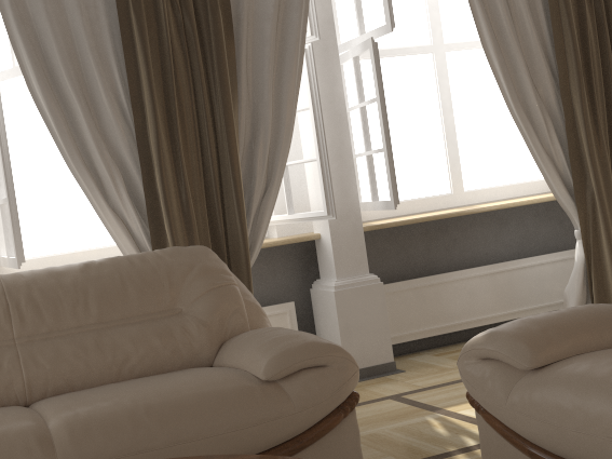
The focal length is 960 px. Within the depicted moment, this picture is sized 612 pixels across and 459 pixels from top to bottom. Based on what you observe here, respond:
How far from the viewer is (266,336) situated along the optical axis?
3.41 metres

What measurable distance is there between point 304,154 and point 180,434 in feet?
8.47

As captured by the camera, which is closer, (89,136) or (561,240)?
(89,136)

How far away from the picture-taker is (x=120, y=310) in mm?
3547

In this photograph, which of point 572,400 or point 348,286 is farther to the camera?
point 348,286

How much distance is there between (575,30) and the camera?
5.33 m

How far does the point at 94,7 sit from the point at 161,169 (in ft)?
2.66

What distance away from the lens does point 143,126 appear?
4.32 m

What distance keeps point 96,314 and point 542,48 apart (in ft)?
9.91

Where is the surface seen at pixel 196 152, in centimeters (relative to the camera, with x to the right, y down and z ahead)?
(-51, -36, 444)

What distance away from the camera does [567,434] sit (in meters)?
2.65

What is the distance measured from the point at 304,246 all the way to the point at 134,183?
140cm

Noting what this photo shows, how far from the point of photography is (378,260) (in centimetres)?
570

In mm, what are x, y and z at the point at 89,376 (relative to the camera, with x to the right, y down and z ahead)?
(-781, 529, 3396)

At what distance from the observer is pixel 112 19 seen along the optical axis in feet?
14.2

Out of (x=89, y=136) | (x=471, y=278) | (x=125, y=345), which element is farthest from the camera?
(x=471, y=278)

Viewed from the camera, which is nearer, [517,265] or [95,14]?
[95,14]

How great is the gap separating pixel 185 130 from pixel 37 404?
64.1 inches

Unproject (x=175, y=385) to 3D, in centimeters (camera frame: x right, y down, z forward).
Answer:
(-43, 51, 315)

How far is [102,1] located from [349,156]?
1.62m

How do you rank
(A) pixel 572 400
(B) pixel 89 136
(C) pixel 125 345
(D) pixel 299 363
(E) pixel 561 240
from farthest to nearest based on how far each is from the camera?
(E) pixel 561 240, (B) pixel 89 136, (C) pixel 125 345, (D) pixel 299 363, (A) pixel 572 400

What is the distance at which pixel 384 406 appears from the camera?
14.8 feet

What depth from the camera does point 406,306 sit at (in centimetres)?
565
